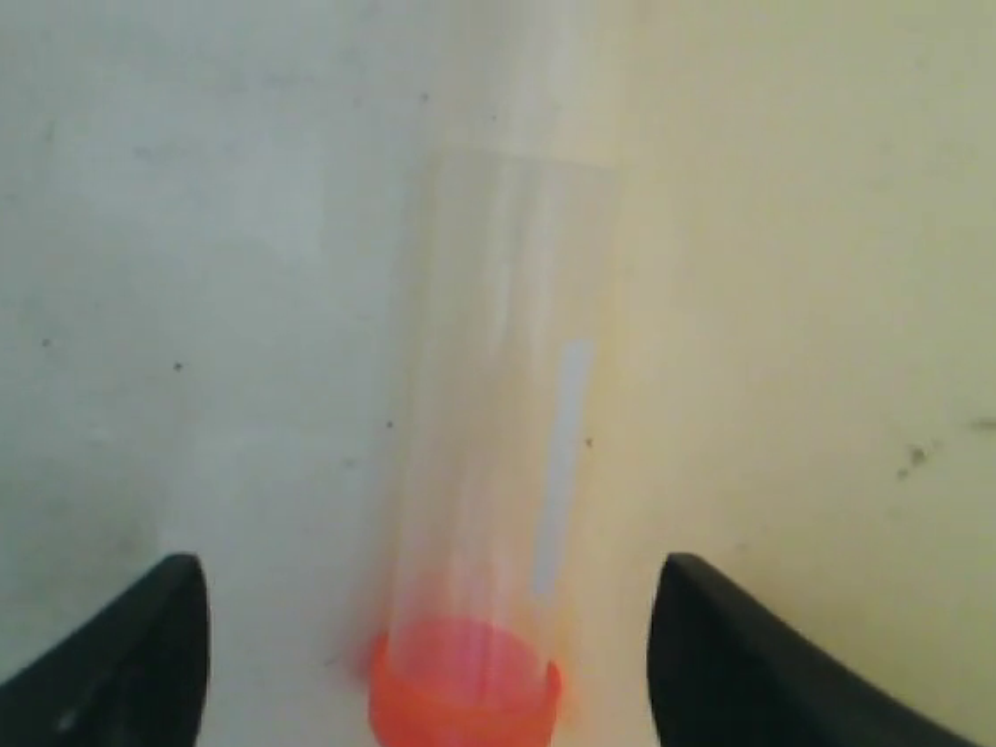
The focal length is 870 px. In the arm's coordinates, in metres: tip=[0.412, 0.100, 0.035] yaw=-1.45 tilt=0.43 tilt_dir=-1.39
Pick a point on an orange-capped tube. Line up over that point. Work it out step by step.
Orange-capped tube: pixel (495, 407)
Going straight down, the gripper lands at: (343, 501)
Offset right in the picture ~ 0.030 m
Offset up in the picture ~ 0.014 m
Picture right, in the arm's axes = (cos(yaw), sin(yaw)) = (cos(-1.45), sin(-1.45)) = (0.121, -0.993)
Picture up, in the arm's axes = (-sin(yaw), cos(yaw)) = (0.993, 0.121)
Move = offset right * picture right + offset up * picture up = 0.030 * (0.121, -0.993) + 0.014 * (0.993, 0.121) = (0.018, -0.028) m
New position = tip + move = (0.412, 0.100) + (0.018, -0.028) = (0.430, 0.072) m
Distance to move = sqrt(0.018**2 + (-0.028)**2) = 0.033 m
Lined up to begin with (within 0.02 m)? 0.033 >= 0.02, so no
